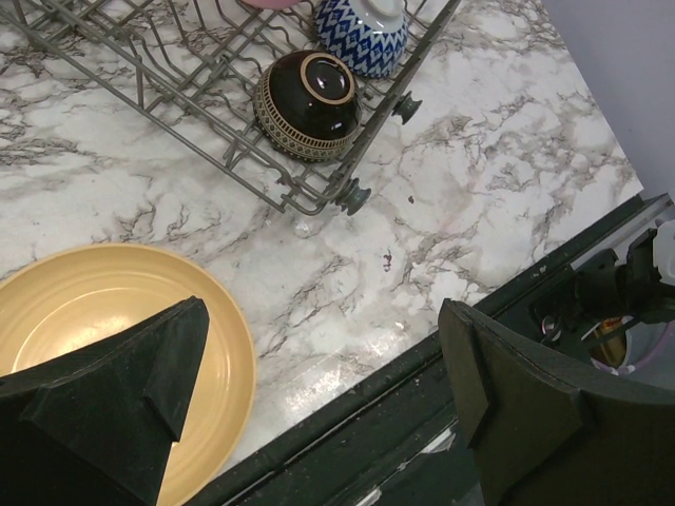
Q1. which is nearer, the surface at 439,158 or the surface at 267,194
Tell me briefly.
A1. Looks like the surface at 267,194.

Q2. how far away is the surface at 110,32 from the camera in this shot
No need to be exact. Tell me briefly.
A2. Looks like 37 centimeters.

Q3. What's the camera depth reading for the surface at 590,237? No need to be exact. Answer in a sentence.
A3. It's 59 centimeters away.

Q4. What depth would a depth sensor at the camera report for the surface at 52,405? No need to be exact. Answer in a sentence.
A4. I'd say 7 centimeters.

Q5. camera distance: the surface at 38,202 less than the surface at 531,17? Write 1 for yes and 0 for no.
A5. 1

